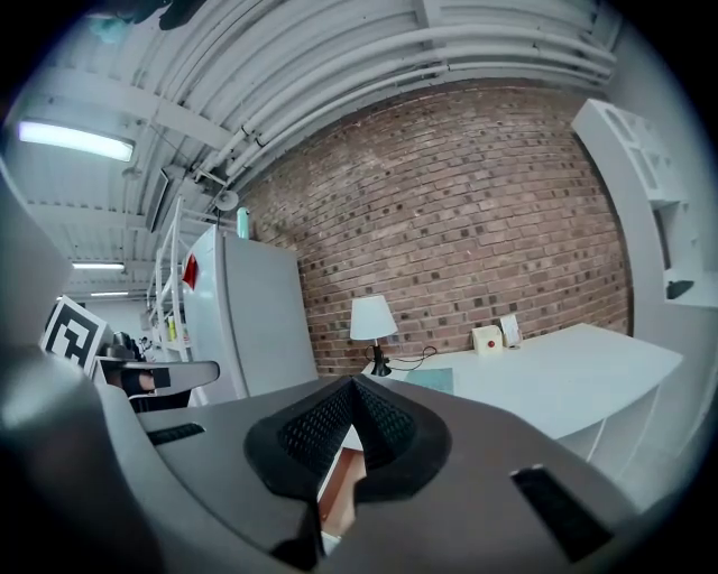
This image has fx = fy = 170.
Input: The spot at 270,243 and the small white box at 487,339: which of them is farther from the lens? Don't guess: give "not visible" if it isn't shown.
Output: The spot at 270,243.
Input: How far is the spot at 310,170 from me, looking through this camera?
Output: 41.7 in.
